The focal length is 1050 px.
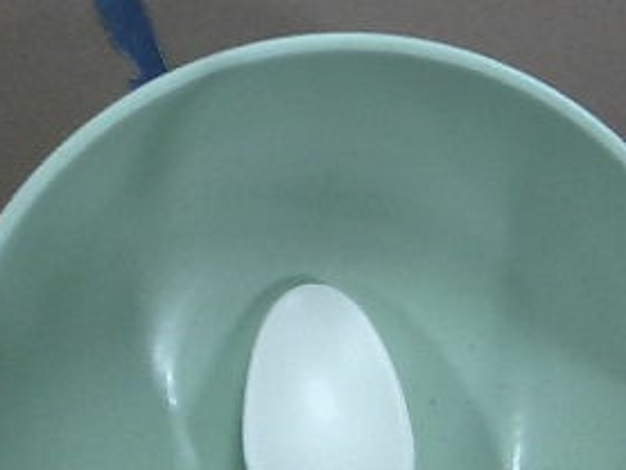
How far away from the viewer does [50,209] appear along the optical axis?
0.584ft

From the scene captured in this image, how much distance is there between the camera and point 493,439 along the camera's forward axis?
8.61 inches

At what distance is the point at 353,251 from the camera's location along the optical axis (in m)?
0.213

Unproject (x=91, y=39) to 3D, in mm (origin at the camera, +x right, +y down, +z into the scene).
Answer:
(-46, -41, 215)

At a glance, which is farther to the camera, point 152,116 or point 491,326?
point 491,326

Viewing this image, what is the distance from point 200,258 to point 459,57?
0.065m

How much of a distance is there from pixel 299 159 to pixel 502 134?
0.038 m

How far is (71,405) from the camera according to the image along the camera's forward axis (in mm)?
198

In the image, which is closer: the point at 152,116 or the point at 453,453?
the point at 152,116

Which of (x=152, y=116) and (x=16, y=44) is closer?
(x=152, y=116)

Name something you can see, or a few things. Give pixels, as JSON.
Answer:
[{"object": "spoon", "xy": [328, 457]}]

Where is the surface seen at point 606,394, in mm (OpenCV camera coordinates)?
(57, 31, 211)

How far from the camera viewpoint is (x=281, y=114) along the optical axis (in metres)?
0.189

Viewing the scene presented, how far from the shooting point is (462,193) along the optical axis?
0.207m

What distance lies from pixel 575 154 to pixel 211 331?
3.05 inches

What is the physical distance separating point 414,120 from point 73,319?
0.240ft

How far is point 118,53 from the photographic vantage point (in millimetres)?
217

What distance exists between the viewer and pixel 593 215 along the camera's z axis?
20.1cm
